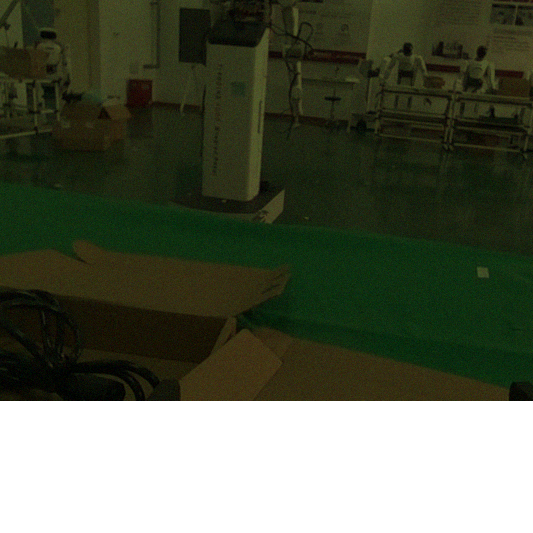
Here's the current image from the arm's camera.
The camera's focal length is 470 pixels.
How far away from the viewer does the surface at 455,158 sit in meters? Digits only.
5.25
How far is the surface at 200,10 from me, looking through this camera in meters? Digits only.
6.57
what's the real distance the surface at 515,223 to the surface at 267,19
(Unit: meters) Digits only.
2.28
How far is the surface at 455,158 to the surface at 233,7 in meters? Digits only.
3.61
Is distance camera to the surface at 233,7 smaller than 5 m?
Yes.
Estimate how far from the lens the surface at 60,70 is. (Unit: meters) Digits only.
5.26
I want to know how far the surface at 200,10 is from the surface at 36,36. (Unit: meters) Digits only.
2.12
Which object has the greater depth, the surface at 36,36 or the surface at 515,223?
surface at 36,36
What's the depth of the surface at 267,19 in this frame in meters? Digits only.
2.59
